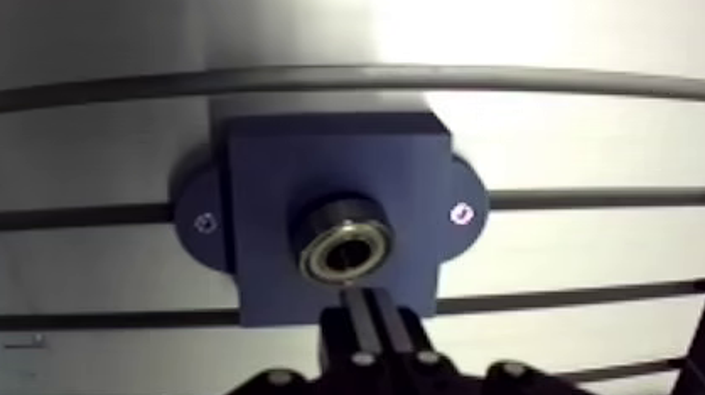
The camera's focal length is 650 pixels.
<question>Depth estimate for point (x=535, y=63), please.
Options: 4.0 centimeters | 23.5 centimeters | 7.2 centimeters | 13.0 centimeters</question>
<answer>23.5 centimeters</answer>
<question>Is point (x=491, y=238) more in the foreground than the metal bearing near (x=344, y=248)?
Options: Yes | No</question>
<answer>No</answer>
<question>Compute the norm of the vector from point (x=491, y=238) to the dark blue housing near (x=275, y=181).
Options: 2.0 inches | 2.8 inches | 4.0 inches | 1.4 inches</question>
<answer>4.0 inches</answer>
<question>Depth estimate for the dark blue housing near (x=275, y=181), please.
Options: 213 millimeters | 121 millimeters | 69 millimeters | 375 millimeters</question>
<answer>213 millimeters</answer>
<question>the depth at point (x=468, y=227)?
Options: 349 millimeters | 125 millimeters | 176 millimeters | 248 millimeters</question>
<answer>248 millimeters</answer>
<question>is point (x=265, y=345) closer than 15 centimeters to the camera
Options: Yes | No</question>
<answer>No</answer>
